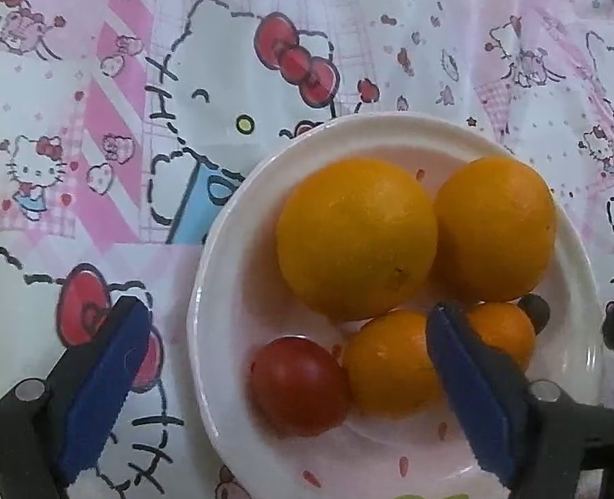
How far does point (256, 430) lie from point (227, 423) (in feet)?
0.041

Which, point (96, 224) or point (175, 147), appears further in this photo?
point (175, 147)

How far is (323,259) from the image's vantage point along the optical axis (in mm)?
141

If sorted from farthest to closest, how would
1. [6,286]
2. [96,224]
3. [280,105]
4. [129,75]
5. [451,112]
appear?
[451,112] > [280,105] > [129,75] > [96,224] > [6,286]

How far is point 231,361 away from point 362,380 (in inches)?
1.86

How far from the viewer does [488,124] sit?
21.7cm

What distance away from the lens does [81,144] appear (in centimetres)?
15.0

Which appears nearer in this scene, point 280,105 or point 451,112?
point 280,105

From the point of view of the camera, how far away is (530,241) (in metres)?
0.157

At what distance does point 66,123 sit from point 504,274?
0.628 ft

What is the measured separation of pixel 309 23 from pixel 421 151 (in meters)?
0.093

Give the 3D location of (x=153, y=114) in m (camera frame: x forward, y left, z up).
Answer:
(0.168, 0.067, 0.057)

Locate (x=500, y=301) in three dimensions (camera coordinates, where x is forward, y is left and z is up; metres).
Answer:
(0.168, -0.083, -0.024)

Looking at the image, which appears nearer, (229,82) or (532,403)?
(532,403)

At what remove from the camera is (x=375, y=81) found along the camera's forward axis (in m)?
0.204

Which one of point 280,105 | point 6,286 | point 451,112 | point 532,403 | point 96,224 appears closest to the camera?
point 532,403

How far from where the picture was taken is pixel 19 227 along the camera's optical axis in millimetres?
127

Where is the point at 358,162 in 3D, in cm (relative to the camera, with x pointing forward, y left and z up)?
(14.8, -1.8, 3.1)

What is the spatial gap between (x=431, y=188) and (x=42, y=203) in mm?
173

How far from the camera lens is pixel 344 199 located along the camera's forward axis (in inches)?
5.47

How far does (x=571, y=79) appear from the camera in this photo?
245 mm

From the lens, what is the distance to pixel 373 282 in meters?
0.143

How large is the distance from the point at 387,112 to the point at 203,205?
0.093m
